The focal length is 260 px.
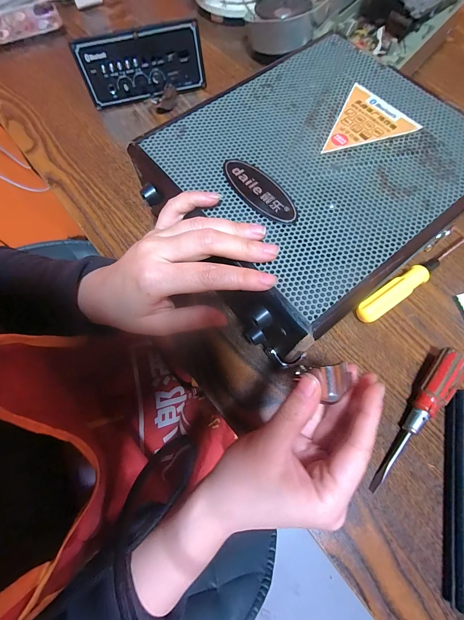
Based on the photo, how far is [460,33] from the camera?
15.39 inches

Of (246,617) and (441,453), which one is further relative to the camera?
(246,617)

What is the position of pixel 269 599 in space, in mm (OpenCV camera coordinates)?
(112, 864, 718)

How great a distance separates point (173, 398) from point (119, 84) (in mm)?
411

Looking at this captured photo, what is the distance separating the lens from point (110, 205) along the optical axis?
31.9 centimetres

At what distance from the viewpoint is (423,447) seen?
0.21 metres

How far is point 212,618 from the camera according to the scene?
308mm

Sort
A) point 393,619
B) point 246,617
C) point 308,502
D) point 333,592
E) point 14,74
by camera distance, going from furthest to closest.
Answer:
point 333,592 → point 14,74 → point 246,617 → point 393,619 → point 308,502

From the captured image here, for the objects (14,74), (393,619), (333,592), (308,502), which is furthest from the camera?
(333,592)

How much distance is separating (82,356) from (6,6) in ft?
1.91

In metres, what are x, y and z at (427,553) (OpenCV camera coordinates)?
(0.151, 0.190, 0.187)

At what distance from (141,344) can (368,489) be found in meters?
0.28

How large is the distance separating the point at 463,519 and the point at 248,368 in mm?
204

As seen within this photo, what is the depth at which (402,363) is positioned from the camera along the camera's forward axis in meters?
0.24

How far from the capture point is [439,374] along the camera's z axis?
0.22 metres

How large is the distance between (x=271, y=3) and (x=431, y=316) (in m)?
0.44

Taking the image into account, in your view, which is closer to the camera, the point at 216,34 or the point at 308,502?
the point at 308,502

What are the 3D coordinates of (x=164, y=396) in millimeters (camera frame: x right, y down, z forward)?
(-85, 113, 328)

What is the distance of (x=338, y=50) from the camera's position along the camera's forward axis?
0.799 ft

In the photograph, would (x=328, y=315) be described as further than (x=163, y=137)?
No

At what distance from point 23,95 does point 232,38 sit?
1.048 ft

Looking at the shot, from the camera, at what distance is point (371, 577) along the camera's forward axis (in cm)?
18.3

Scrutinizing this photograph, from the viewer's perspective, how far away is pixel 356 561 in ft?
0.61
